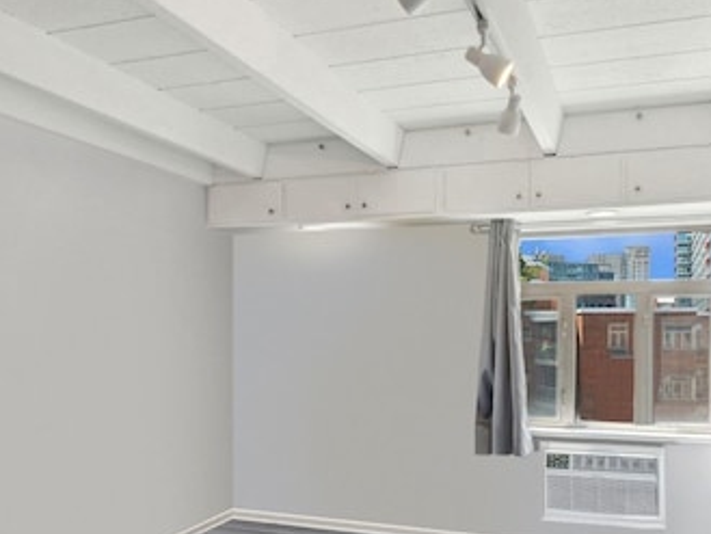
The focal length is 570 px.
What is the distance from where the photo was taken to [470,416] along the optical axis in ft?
11.2

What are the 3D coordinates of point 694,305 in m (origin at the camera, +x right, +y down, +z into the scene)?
(2.03, 0.22, 3.09)

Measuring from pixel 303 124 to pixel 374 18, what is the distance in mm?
1281

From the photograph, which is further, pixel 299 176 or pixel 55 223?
pixel 299 176

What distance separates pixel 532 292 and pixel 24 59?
2743 mm

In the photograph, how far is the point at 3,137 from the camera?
118 inches

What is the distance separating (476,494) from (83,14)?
3.05 m

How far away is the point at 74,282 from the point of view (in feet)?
10.6

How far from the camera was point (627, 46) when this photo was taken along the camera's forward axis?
2.34 m

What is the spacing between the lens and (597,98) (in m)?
2.86

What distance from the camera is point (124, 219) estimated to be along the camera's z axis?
3.52 metres

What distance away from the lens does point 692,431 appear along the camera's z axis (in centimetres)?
299

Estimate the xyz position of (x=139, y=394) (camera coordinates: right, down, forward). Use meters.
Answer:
(-1.23, 0.78, 3.51)

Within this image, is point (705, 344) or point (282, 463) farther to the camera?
point (282, 463)

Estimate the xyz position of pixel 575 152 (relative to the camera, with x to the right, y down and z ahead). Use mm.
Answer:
(1223, -618, 3050)

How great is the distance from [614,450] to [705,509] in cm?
58

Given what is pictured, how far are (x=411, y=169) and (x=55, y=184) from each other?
6.05 feet

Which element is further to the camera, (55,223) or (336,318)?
(336,318)

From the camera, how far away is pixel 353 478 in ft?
12.2

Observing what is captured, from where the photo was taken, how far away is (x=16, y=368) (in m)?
2.93

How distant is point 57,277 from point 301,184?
1.45m
